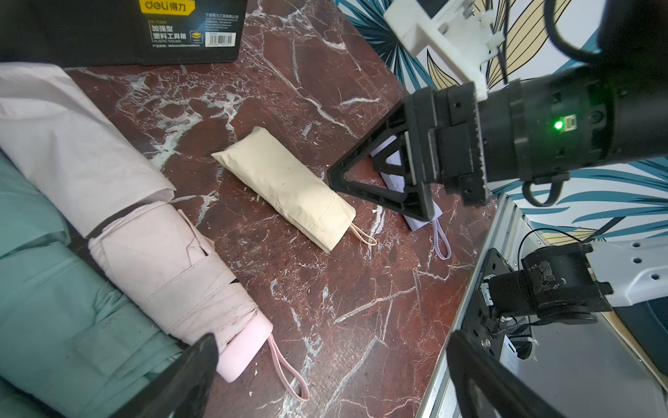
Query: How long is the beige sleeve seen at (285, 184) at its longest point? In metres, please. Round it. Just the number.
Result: 0.16
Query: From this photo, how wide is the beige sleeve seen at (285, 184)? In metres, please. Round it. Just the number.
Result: 0.06
